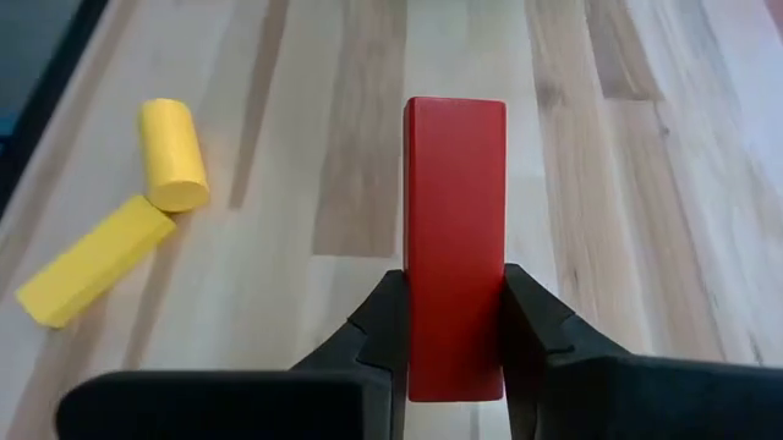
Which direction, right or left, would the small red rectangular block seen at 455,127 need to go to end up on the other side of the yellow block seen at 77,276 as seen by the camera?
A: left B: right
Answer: A
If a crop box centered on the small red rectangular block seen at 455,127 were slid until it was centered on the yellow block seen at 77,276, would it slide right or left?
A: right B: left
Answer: B
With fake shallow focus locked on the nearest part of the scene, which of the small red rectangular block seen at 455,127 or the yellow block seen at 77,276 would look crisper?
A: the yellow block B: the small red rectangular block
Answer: B
